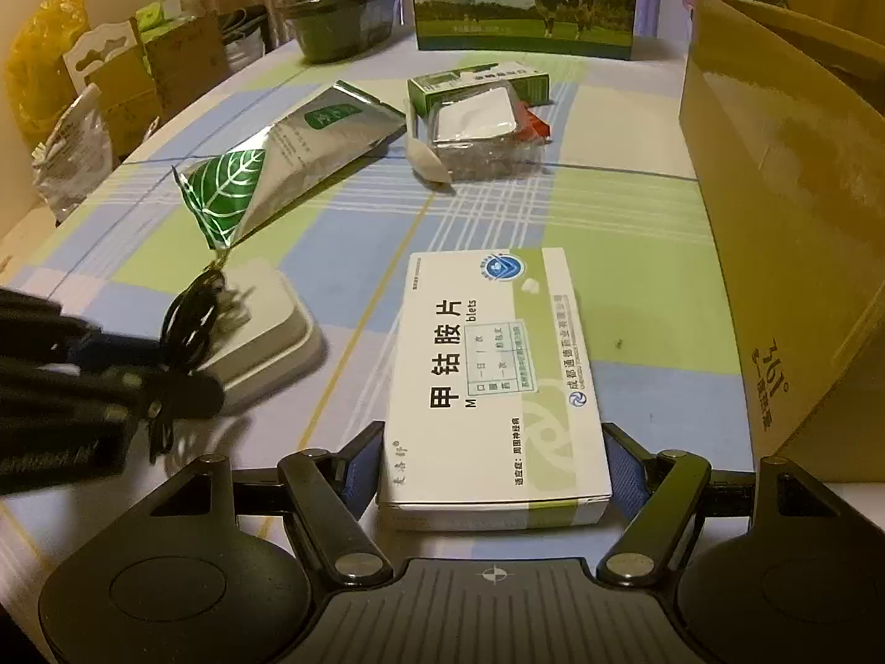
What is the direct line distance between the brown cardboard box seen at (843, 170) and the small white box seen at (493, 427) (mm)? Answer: 129 mm
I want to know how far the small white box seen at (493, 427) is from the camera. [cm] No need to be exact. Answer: 13 cm
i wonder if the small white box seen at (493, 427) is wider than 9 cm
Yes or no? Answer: No
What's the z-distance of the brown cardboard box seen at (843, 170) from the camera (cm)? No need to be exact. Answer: 10 cm
